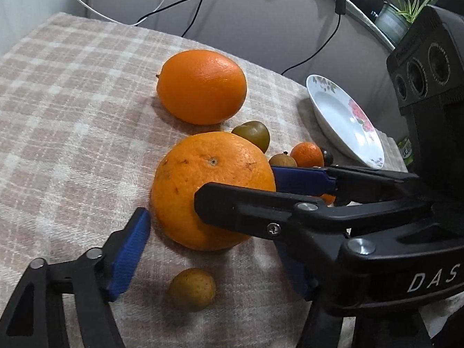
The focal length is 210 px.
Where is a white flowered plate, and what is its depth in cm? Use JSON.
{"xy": [341, 119], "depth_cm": 31.1}
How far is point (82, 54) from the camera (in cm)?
18.3
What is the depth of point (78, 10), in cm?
29.4
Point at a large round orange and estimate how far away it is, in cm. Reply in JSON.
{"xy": [202, 87], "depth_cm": 15.0}
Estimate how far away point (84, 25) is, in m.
0.21
